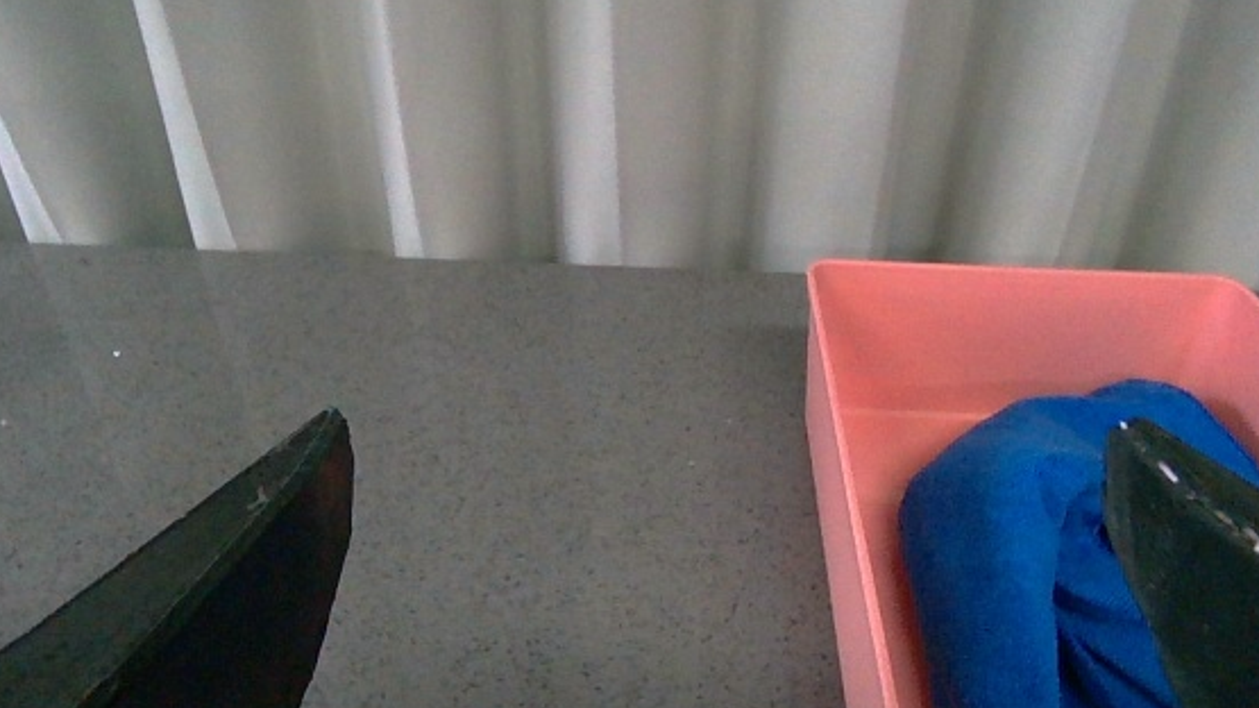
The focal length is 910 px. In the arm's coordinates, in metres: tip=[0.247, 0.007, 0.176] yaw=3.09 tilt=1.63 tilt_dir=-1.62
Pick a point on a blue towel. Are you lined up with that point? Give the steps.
Blue towel: at (1021, 570)
Going straight down, the gripper lands: below the image
Gap right in the image ≈ 0.140 m
Gap up in the image ≈ 0.179 m
Image right, in the arm's axes = (cos(yaw), sin(yaw)) = (cos(3.09), sin(3.09)) = (-0.999, 0.052)
Image up, in the arm's axes = (-sin(yaw), cos(yaw)) = (-0.052, -0.999)
Move = gap right * image right + gap up * image up = 0.140 * (-0.999, 0.052) + 0.179 * (-0.052, -0.999) = (-0.149, -0.172) m
Goal = tip + move = (0.247, 0.007) + (-0.149, -0.172) = (0.098, -0.165) m
Length of the move = sqrt((-0.149)^2 + (-0.172)^2) = 0.228 m
Lined up (within 0.02 m)? 0.228 >= 0.02, so no
